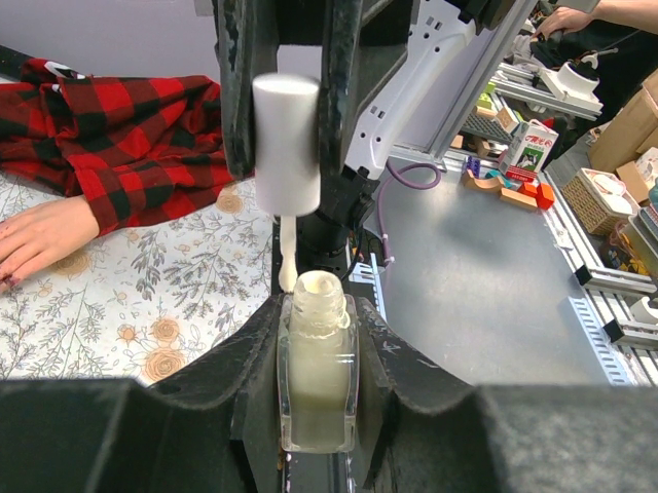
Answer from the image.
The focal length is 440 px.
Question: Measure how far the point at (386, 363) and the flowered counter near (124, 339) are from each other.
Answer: My estimate is 43.5 centimeters.

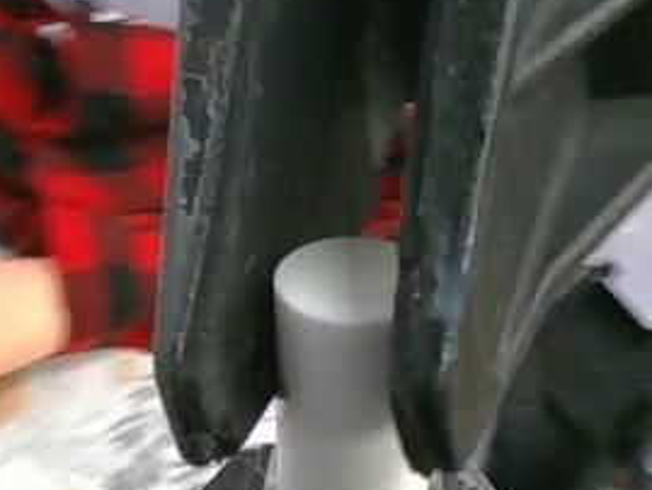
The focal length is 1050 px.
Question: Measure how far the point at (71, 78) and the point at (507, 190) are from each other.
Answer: My estimate is 56.4 centimeters.

